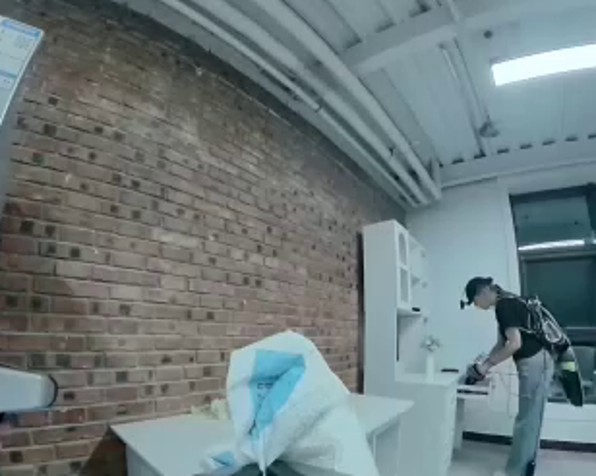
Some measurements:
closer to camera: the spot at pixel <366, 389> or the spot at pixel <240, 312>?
The spot at pixel <240, 312>
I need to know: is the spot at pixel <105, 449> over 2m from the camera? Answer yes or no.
No
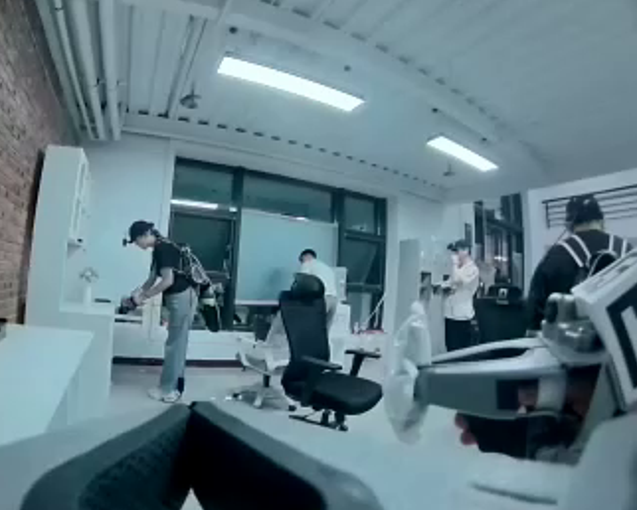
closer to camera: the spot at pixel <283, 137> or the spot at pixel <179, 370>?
The spot at pixel <179, 370>
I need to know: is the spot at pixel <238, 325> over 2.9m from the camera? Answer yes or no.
Yes
